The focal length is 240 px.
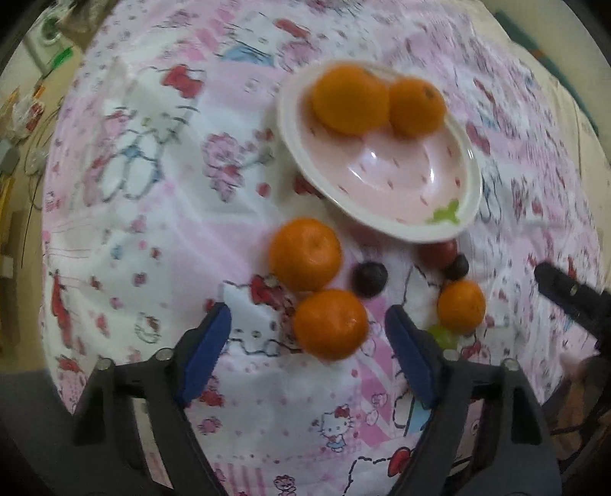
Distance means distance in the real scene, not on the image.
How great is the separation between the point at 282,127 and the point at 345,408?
0.194m

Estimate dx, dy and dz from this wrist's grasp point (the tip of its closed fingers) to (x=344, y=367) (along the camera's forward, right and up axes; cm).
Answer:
(0.5, 2.4, -4.4)

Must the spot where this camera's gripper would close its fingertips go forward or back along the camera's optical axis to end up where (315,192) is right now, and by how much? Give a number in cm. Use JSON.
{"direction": "forward", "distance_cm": 3.6}

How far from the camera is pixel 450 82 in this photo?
0.237 metres

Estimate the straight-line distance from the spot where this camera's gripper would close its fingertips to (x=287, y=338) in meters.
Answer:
0.027

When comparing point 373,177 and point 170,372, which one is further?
point 373,177

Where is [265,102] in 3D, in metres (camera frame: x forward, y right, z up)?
(0.164, -0.034, 0.116)

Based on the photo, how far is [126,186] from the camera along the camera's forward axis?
0.118m

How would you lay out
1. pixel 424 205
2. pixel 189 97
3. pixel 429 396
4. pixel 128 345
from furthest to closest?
1. pixel 424 205
2. pixel 189 97
3. pixel 128 345
4. pixel 429 396

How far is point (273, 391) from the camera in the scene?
0.119 metres

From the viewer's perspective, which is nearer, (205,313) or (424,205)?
(205,313)

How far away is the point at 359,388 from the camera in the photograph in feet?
0.434

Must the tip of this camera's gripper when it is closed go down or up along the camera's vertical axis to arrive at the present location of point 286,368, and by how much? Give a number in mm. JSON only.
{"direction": "down", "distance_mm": 40}

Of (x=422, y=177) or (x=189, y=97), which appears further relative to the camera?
(x=422, y=177)

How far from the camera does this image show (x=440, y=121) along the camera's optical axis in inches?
6.75

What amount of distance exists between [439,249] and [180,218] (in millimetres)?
183

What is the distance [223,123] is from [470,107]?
316 mm

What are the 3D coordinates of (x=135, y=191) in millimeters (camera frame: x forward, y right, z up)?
(119, -111, 34)

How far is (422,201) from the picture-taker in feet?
0.604

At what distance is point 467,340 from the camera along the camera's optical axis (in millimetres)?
160

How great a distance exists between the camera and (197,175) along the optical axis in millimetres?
139

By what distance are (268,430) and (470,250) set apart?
0.217 metres

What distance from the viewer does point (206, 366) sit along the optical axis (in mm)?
78

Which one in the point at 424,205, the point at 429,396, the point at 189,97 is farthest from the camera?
the point at 424,205

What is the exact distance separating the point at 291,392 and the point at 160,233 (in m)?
0.124

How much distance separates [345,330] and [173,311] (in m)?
0.099

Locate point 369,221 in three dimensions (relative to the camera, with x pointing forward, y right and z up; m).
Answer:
(0.143, 0.039, 0.015)
